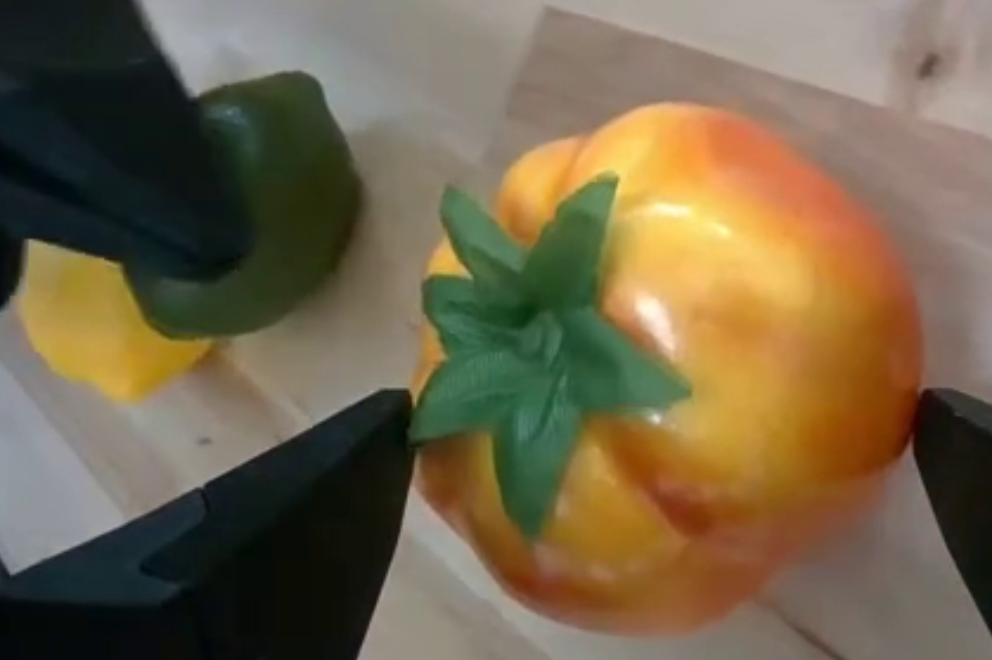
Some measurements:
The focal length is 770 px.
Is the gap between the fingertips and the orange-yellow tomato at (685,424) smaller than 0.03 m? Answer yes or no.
yes
